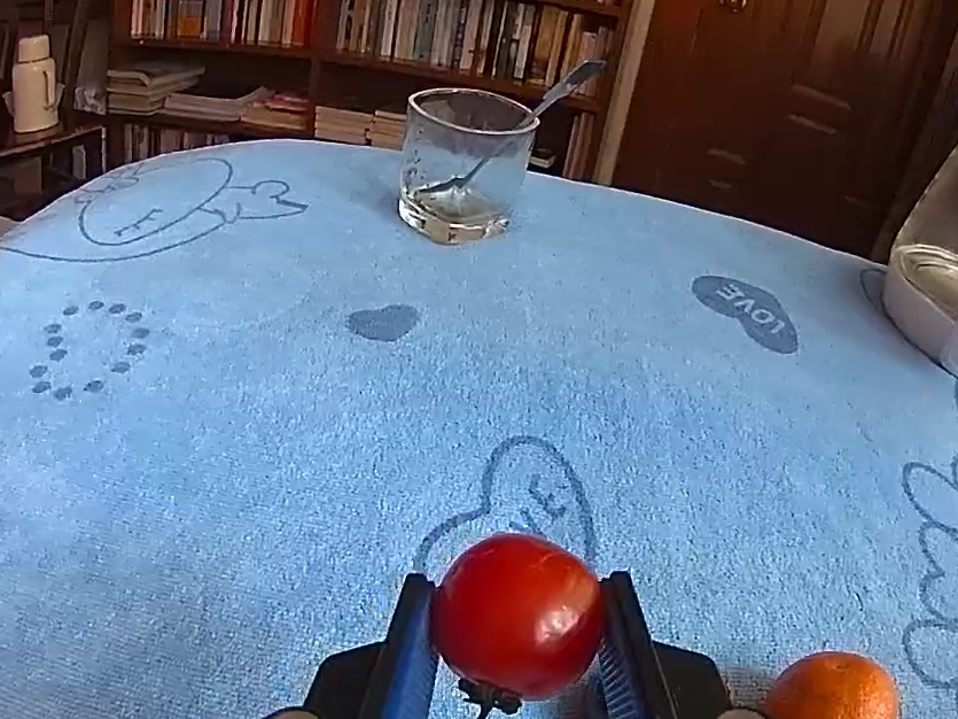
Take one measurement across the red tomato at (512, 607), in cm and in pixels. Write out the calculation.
True size ≈ 2.8 cm
Endpoints: (479, 541), (556, 694)
Size in pixels = √((556 - 479)² + (694 - 541)²) = 171 px
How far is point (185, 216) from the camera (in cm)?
35.3
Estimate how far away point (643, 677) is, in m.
0.085
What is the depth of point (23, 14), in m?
1.443
